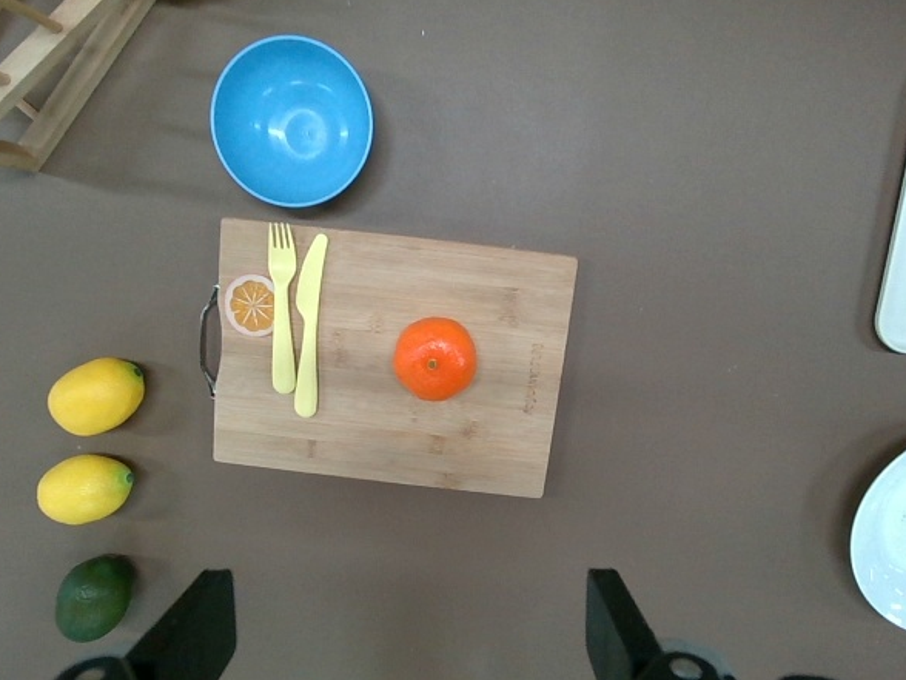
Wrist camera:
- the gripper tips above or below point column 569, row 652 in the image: above
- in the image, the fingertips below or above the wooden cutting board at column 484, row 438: below
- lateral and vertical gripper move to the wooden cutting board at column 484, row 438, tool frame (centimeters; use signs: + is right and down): (+4, +5)
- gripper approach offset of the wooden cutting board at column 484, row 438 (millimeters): 416
